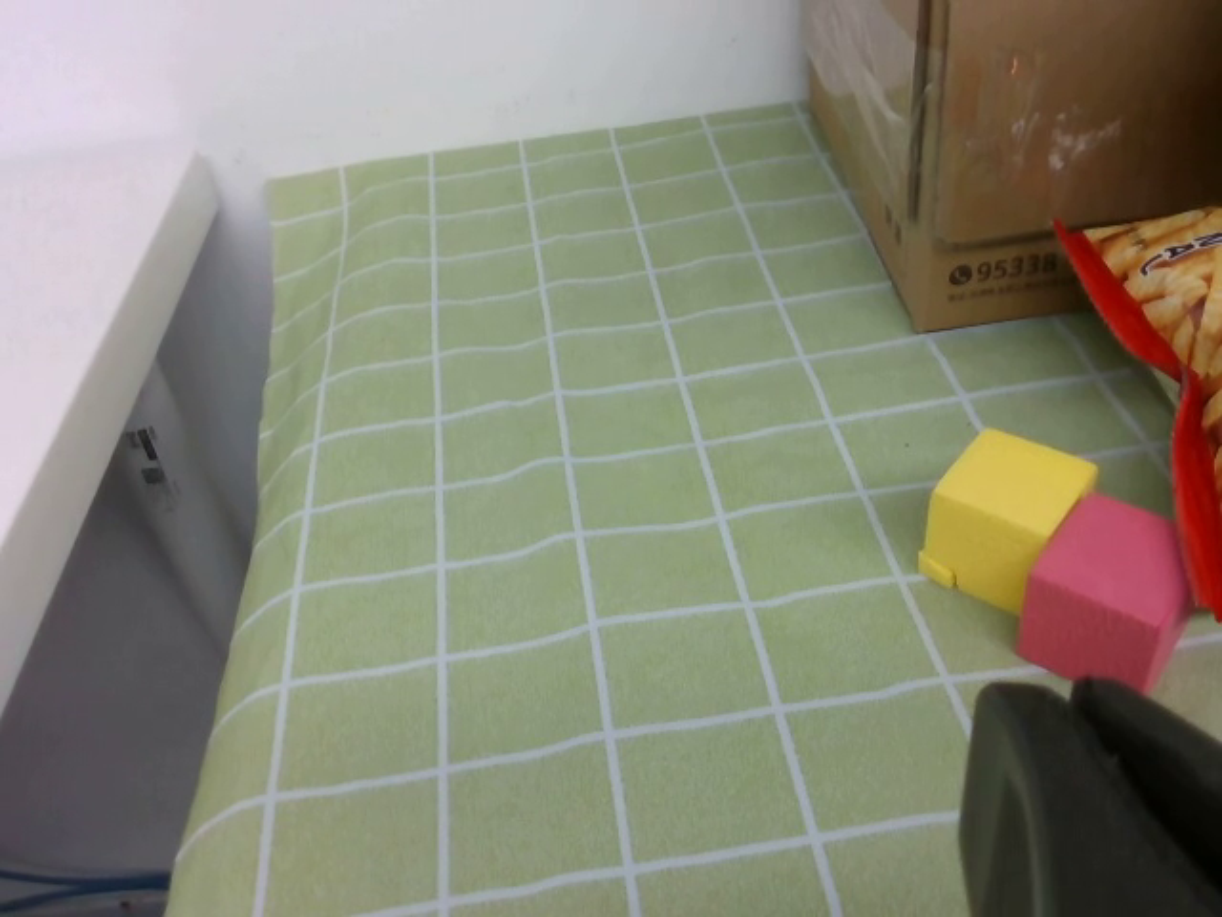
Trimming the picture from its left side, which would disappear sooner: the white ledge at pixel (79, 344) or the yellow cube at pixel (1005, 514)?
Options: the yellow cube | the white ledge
the white ledge
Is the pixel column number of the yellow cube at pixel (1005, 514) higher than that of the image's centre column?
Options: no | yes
yes
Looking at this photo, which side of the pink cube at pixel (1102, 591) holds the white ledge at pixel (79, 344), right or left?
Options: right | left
left
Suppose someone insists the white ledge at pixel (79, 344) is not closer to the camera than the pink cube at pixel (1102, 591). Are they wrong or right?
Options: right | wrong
right
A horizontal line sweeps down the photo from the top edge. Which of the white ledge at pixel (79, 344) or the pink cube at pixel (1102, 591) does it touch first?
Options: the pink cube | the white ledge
the white ledge
